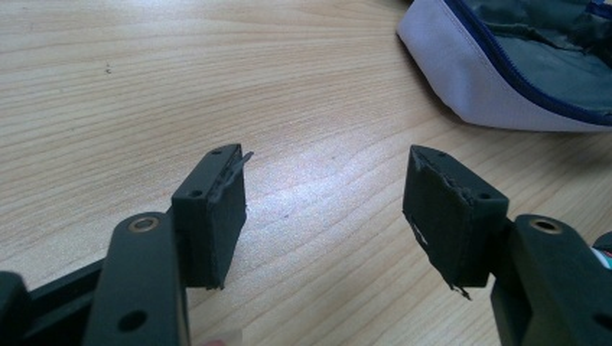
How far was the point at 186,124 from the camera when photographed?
0.458 feet

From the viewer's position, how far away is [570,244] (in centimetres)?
6.4

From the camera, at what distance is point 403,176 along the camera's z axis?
0.525ft

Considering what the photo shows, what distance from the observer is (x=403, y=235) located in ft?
0.470

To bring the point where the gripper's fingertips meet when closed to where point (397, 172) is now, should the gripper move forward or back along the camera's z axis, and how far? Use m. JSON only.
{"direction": "forward", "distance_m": 0.048}

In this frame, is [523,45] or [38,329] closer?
[38,329]

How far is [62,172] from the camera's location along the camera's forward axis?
11.6cm

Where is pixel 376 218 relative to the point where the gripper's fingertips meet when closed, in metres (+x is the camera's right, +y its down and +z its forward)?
(0.022, 0.019, 0.032)

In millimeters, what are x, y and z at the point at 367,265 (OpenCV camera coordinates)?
(26, 39, 131)

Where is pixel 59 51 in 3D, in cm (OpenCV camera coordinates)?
(-11.0, -5.5, 13.9)

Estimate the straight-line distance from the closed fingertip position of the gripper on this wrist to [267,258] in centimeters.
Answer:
4.1

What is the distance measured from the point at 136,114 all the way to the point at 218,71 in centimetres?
4.6

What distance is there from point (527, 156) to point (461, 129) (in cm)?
4.8

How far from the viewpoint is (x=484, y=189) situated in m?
0.075

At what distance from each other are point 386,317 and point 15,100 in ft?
0.559

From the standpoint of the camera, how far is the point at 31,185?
111mm

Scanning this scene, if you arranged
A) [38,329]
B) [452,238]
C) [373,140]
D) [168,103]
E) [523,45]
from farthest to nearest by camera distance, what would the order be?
[523,45], [373,140], [168,103], [452,238], [38,329]

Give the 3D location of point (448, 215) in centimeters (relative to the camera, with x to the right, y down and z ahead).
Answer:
(3.6, 1.1, 8.0)

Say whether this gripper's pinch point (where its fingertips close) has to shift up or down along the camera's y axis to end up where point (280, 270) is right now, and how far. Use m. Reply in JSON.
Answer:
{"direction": "down", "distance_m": 0.035}

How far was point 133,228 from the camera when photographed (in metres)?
0.065

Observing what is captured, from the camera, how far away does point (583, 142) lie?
0.221 meters

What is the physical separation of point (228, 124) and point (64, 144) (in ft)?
0.211

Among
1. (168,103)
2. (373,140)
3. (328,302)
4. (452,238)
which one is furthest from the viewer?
(373,140)

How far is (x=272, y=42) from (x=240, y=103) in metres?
0.050

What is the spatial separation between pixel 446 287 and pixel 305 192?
0.075 m

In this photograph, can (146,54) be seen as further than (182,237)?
Yes

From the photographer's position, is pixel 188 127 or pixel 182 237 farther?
pixel 188 127
